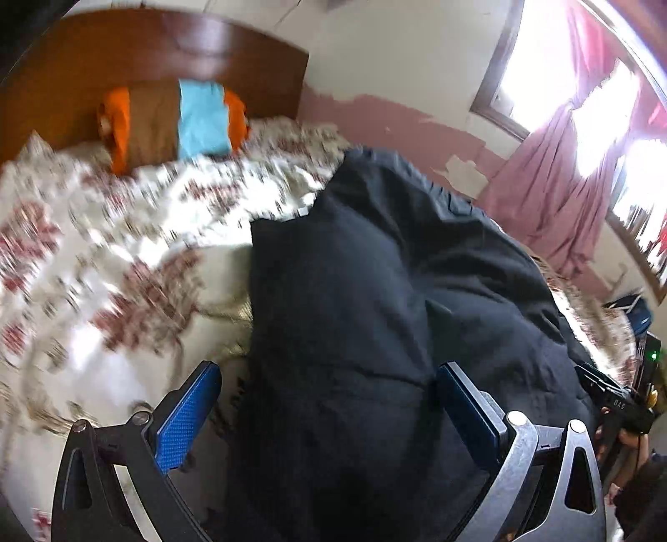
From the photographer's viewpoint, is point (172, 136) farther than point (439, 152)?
No

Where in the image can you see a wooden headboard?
(146,54)

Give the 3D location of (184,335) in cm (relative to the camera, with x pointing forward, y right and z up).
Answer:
(14.7, -9.4, -3.0)

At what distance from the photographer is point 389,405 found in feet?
0.300

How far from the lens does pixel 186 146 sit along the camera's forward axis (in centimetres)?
50.6

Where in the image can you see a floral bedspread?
[125, 250]

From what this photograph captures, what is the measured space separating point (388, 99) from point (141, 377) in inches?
53.87

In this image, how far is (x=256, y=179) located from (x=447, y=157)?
941 millimetres

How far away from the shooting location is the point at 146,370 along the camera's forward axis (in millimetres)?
136

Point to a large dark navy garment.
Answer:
[375,271]

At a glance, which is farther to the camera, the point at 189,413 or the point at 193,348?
the point at 193,348

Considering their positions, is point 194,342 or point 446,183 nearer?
point 194,342

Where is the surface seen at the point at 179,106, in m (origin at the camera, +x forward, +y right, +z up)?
(0.469, -0.407, 0.497)

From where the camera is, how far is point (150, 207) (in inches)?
13.19

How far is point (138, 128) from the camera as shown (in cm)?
37.9

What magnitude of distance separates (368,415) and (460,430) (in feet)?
0.120

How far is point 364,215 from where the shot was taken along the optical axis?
0.156m

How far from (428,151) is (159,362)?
127.5 centimetres

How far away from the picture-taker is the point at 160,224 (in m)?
0.313

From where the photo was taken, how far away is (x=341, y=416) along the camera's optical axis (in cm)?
8.6
